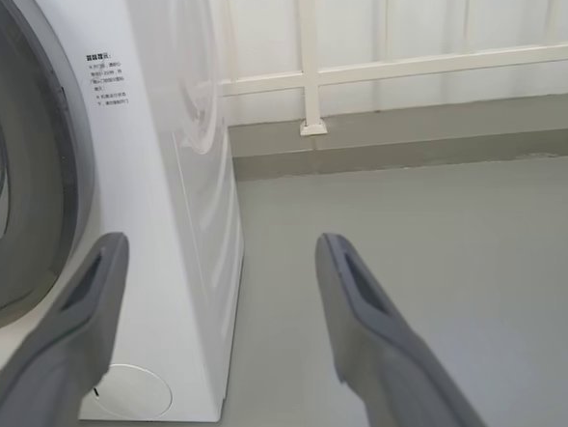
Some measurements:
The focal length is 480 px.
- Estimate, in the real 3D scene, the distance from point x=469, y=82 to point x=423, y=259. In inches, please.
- Just about 25.7 in.
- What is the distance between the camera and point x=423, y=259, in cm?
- The depth is 90.9 cm.
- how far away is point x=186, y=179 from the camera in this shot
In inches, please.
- I'd say 19.4 in.
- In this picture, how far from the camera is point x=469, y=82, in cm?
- About 133.3 cm from the camera.
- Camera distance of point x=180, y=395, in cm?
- Close to 57.5 cm.
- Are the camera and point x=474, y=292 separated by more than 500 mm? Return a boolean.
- true
